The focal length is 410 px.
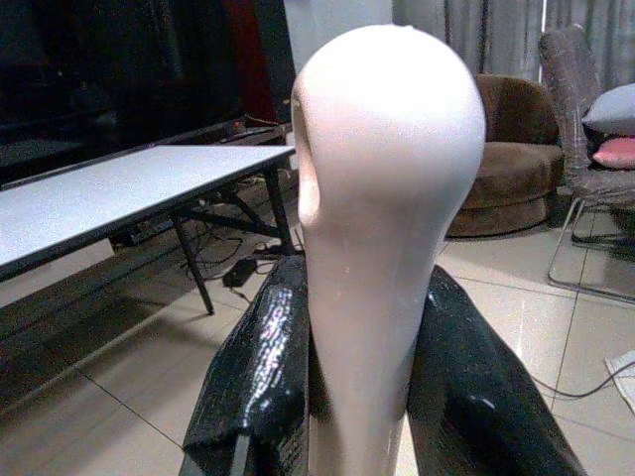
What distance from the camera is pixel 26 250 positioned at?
679mm

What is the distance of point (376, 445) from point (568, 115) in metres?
1.41

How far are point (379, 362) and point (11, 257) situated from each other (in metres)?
0.79

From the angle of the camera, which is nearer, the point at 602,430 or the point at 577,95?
the point at 602,430

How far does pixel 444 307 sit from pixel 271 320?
3.0 centimetres

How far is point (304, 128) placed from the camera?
0.224 ft

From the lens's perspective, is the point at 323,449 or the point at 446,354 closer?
the point at 446,354

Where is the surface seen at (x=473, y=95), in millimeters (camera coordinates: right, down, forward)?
(27, -25, 70)

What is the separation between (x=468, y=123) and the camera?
0.07 m

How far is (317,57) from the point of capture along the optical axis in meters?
0.07

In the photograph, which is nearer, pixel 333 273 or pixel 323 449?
pixel 333 273

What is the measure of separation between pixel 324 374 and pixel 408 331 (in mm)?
17

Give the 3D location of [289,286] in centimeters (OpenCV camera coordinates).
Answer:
(-0.6, 0.9, 7.2)

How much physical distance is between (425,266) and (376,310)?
10 millimetres

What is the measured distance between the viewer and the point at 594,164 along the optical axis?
4.090ft

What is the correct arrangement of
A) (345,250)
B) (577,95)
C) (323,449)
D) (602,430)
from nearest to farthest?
1. (345,250)
2. (323,449)
3. (602,430)
4. (577,95)

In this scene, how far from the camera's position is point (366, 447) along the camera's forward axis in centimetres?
8.2

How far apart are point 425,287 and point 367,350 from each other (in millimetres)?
14

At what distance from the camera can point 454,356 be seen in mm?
61

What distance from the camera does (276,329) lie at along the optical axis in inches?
2.51

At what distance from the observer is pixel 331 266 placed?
62mm

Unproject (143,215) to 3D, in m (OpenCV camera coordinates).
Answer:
(-0.342, -0.041, 0.775)

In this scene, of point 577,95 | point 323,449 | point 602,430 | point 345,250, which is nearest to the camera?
point 345,250
